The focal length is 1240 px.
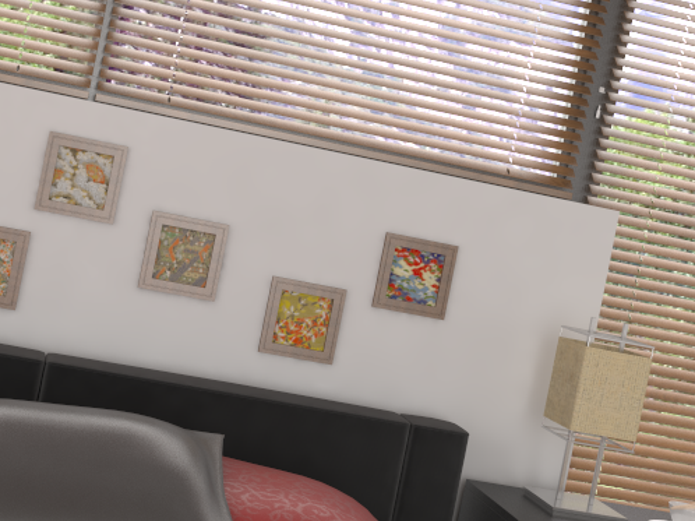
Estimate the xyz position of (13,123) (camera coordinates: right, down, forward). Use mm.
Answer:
(-835, -341, 3035)

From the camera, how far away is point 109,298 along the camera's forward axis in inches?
123

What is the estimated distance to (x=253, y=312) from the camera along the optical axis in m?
3.22

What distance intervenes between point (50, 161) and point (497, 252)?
1203mm

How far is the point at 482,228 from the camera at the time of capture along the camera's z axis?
3.34m

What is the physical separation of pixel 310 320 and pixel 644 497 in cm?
126

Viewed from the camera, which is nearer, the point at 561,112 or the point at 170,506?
the point at 170,506

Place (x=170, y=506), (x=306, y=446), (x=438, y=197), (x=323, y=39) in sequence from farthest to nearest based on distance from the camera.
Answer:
(x=323, y=39), (x=438, y=197), (x=306, y=446), (x=170, y=506)

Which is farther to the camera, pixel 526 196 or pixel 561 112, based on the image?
pixel 561 112

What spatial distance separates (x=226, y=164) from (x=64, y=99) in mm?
442

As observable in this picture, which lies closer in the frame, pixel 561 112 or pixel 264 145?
pixel 264 145

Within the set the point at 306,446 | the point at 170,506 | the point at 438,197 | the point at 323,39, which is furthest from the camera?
the point at 323,39

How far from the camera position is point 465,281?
11.0 feet

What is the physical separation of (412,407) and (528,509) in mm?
411

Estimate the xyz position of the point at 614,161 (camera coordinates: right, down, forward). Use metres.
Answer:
(0.79, -0.29, 3.70)

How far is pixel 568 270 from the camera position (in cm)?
341

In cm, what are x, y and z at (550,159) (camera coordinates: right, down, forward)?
(59, -30, 365)

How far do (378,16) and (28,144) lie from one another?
1.09 meters

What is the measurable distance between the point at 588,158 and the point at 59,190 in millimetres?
1584

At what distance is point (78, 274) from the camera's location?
3.10m

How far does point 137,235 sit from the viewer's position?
10.3ft

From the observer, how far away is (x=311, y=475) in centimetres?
309

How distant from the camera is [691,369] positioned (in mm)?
3806
